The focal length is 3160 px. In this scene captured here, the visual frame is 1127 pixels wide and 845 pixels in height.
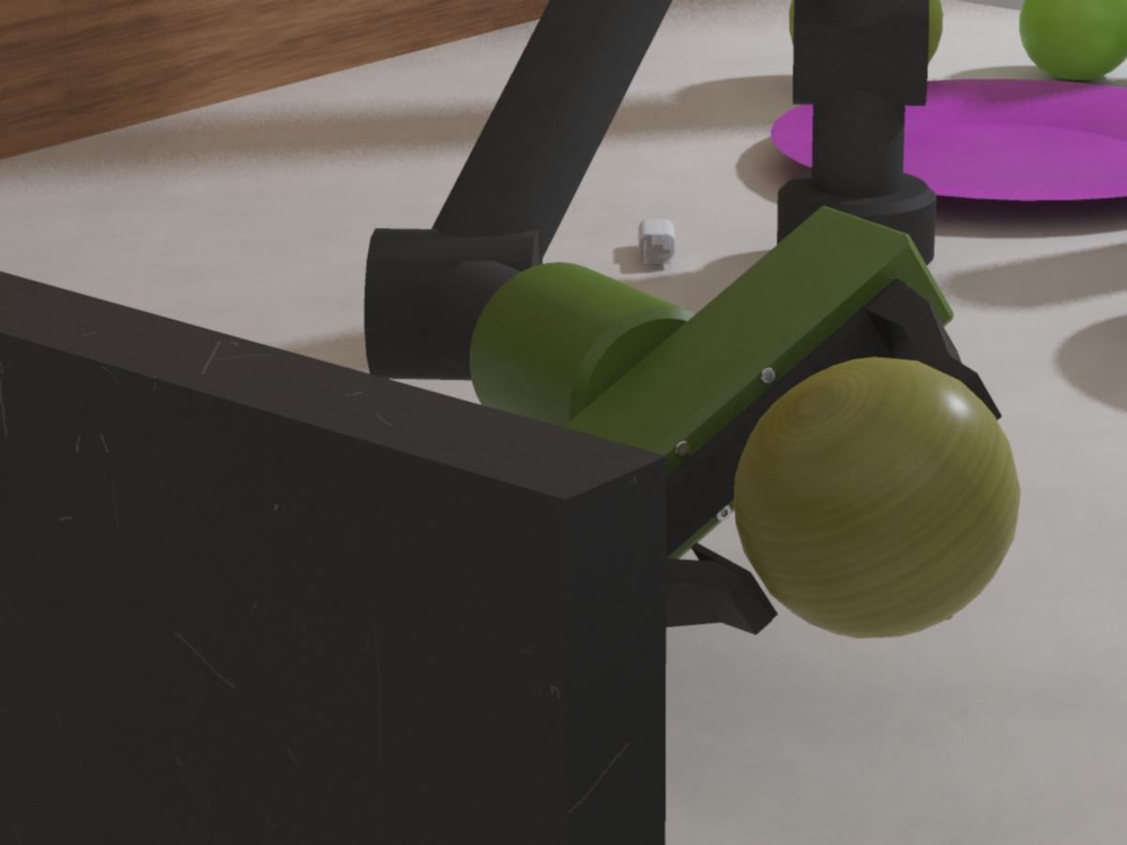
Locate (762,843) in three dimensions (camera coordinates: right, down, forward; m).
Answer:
(0.054, 0.115, 0.865)

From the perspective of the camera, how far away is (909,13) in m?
1.325

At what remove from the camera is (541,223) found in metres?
1.097

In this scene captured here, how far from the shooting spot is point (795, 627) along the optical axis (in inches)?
39.57

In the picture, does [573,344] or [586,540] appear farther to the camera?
[573,344]

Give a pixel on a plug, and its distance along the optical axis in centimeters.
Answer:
[656, 241], 137.5 centimeters

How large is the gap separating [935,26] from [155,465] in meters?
1.254

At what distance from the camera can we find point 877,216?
134.1cm

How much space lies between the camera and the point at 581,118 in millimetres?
1107

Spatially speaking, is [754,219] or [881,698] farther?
[754,219]

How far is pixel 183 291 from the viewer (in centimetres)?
135.1

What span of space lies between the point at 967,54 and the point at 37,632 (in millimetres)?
1346

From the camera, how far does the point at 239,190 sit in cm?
150.4

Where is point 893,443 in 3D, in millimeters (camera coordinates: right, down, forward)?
(86, 6, 826)

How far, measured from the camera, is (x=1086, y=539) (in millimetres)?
1074

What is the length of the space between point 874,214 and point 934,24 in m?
0.336

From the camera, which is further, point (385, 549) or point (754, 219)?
point (754, 219)

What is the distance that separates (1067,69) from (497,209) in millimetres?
668
